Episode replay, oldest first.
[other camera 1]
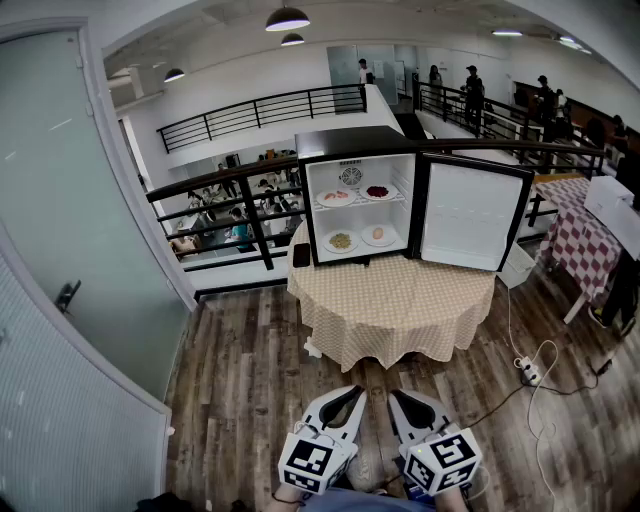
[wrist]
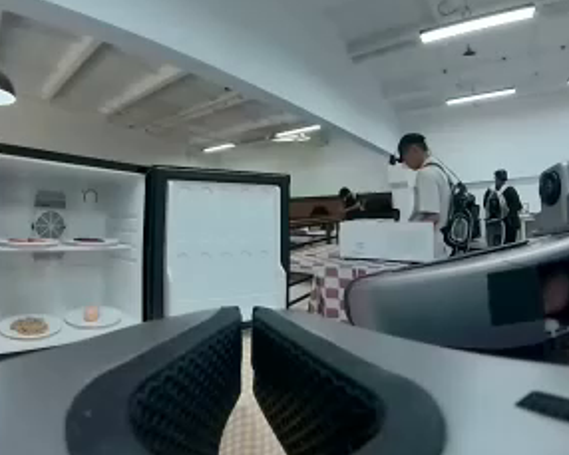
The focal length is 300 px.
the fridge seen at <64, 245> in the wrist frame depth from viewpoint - 61.2 cm
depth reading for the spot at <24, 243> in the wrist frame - 52.8 cm
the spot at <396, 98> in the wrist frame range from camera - 508.7 cm
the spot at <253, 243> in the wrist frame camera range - 87.3 cm
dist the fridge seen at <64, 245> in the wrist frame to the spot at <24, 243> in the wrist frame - 9.6 cm
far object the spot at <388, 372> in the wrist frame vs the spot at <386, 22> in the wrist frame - the spot at <386, 22> in the wrist frame
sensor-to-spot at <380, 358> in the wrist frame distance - 7.4 cm
